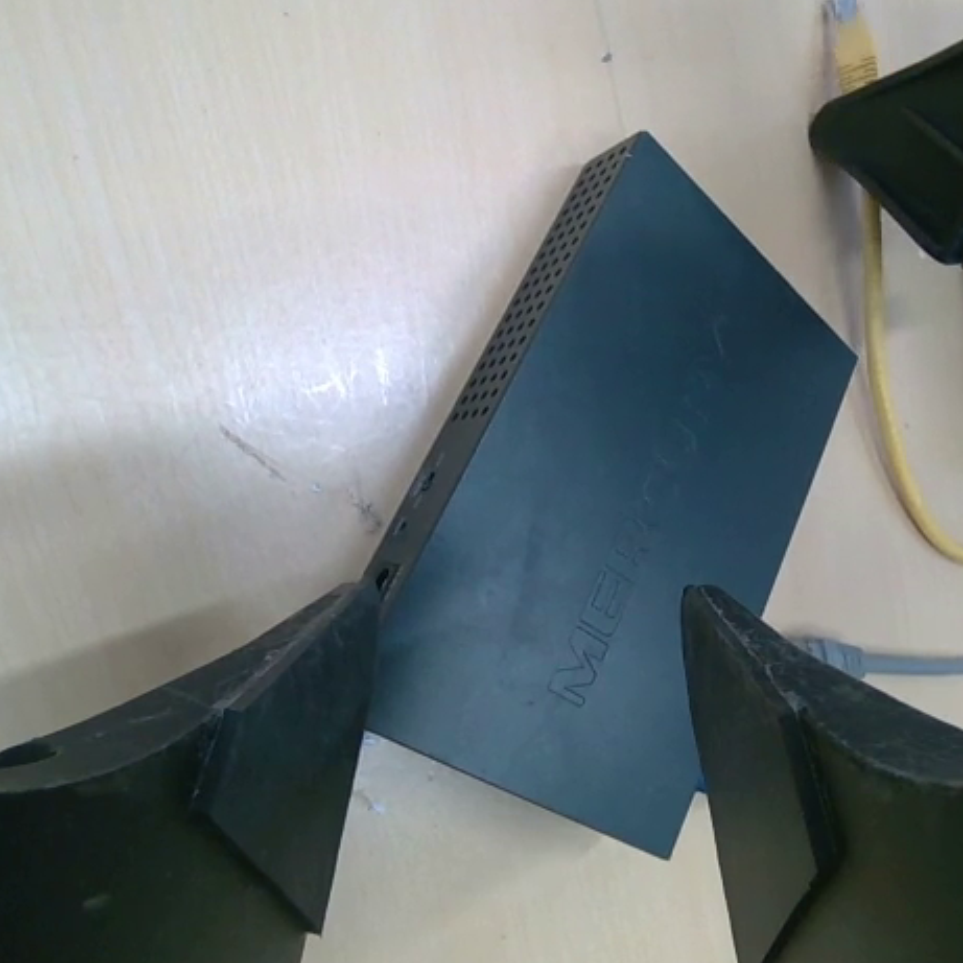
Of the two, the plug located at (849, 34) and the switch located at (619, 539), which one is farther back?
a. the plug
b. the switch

a

